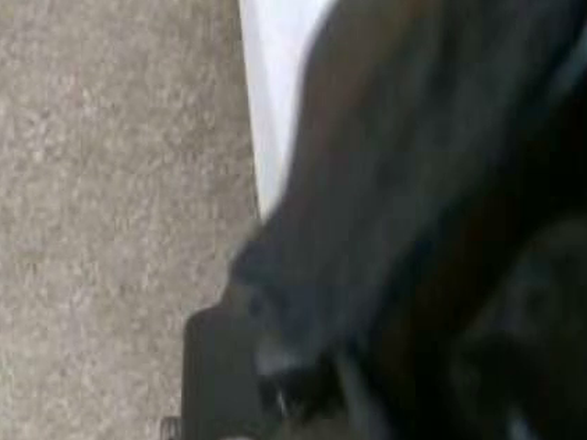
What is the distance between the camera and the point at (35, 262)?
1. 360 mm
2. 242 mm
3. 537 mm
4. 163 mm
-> 2.
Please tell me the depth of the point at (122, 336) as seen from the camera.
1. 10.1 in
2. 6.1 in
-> 1.
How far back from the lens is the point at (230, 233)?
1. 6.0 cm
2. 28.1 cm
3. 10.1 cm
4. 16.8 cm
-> 2.
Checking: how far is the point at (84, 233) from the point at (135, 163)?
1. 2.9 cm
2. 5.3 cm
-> 1.
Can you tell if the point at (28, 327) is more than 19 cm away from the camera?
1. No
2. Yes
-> 2.
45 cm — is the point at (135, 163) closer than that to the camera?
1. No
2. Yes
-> 2.
